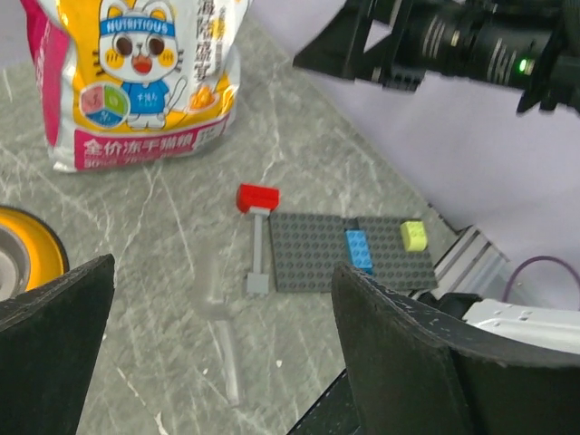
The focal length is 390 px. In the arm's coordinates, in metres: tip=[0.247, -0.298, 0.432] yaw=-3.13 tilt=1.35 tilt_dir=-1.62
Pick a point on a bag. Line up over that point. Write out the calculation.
Bag: pixel (136, 59)
Going straight down, the gripper lands at: (147, 368)
Gap right in the image ≈ -0.064 m
Gap up in the image ≈ 0.329 m
Image right, in the arm's axes = (cos(yaw), sin(yaw)) = (cos(-3.13), sin(-3.13)) = (-1.000, -0.012)
Image up, in the arm's axes = (-sin(yaw), cos(yaw)) = (0.012, -1.000)
Move = gap right * image right + gap up * image up = -0.064 * (-1.000, -0.012) + 0.329 * (0.012, -1.000) = (0.068, -0.328) m
Target = tip + move = (0.247, -0.298) + (0.068, -0.328) = (0.315, -0.626) m
Distance to move = sqrt(0.068^2 + (-0.328)^2) = 0.335 m
Already lined up (within 0.02 m)? 0.335 >= 0.02, so no
